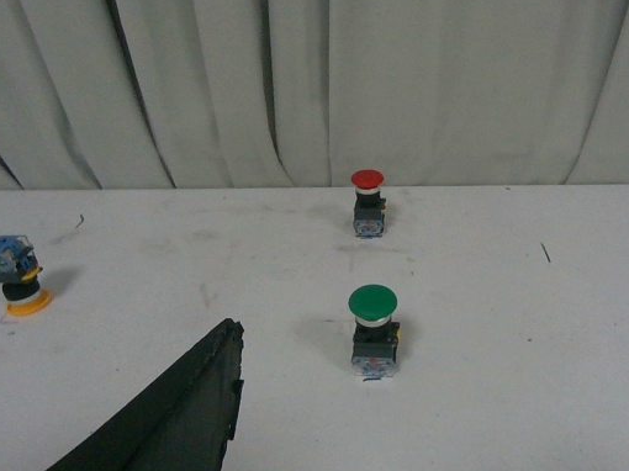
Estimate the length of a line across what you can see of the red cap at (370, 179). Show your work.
Actual span ≈ 3.8 cm
Edge pixels: (350, 179), (384, 179)
Span in pixels = 384 − 350 = 34 px
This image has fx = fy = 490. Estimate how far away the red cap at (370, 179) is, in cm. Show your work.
Distance = focal length × actual span ÷ span in pixels = 490 × 3.8 ÷ 34 = 54.8 cm
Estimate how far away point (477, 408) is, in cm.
38.7
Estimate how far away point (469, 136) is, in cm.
64.9
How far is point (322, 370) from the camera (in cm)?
42.2
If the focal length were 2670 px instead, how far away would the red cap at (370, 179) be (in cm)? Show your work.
Distance = focal length × actual span ÷ span in pixels = 2670 × 3.8 ÷ 34 = 298.4 cm
